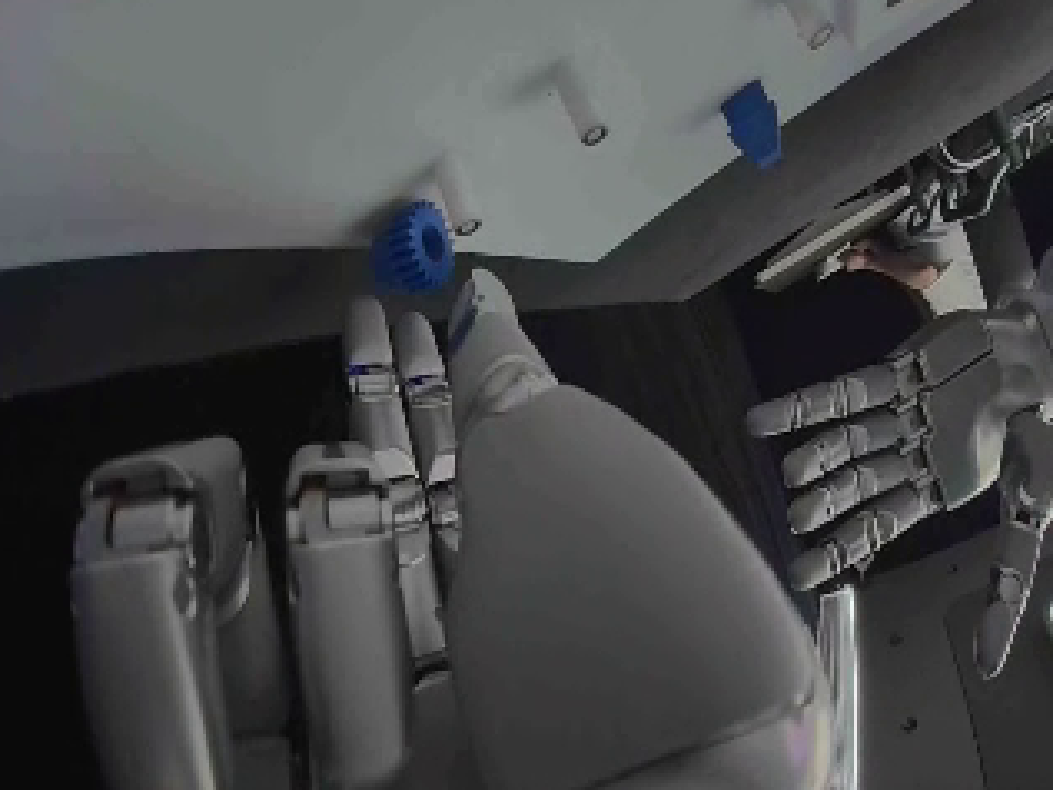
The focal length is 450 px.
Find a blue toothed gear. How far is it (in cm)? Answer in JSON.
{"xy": [413, 253], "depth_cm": 12.7}
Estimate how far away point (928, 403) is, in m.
0.183
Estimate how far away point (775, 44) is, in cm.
12.9
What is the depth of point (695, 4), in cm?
10.1
